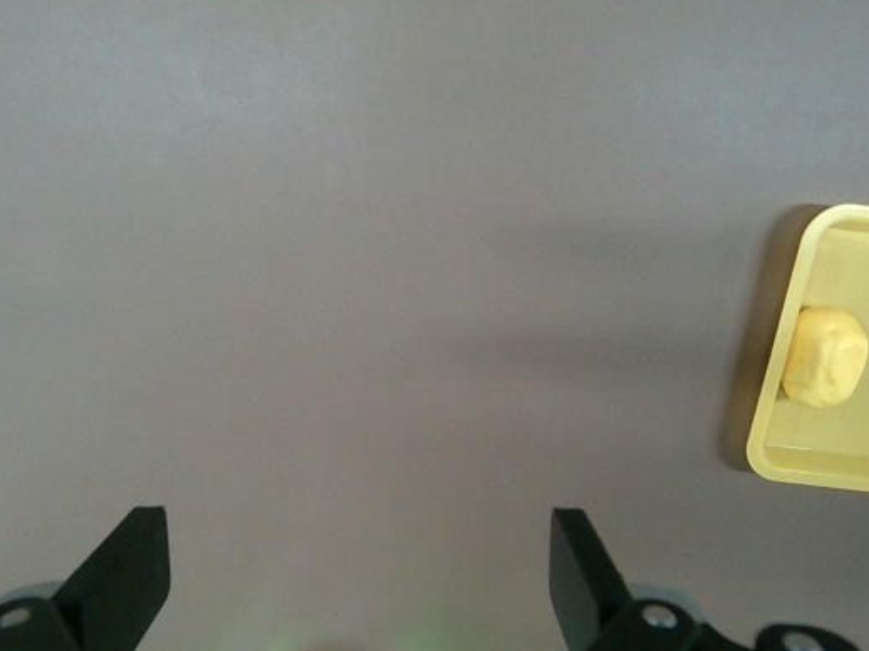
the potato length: 3.6 inches.
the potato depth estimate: 22.5 inches.
